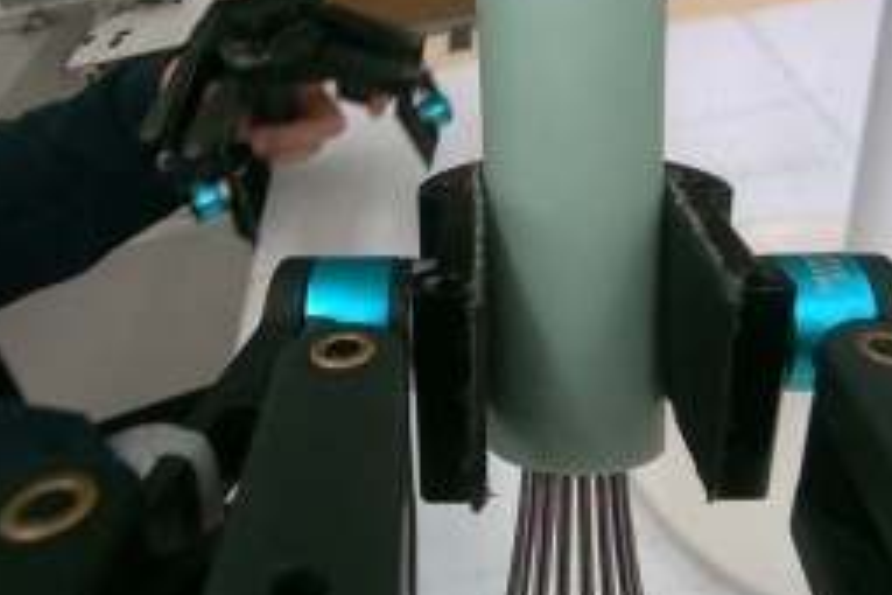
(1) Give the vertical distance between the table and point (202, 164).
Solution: Its height is 0.117 meters.
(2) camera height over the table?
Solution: It's 0.298 meters up.
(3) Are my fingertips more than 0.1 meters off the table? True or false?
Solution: true
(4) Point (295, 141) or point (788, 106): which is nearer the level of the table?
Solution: It's point (788, 106).
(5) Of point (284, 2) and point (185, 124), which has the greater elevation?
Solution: Point (284, 2) is higher.
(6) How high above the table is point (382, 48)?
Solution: It's 0.126 meters up.
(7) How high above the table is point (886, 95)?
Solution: It's 0.155 meters up.
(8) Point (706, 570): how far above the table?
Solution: It's 0.000 meters up.
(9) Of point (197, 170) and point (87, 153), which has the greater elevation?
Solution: It's point (197, 170).
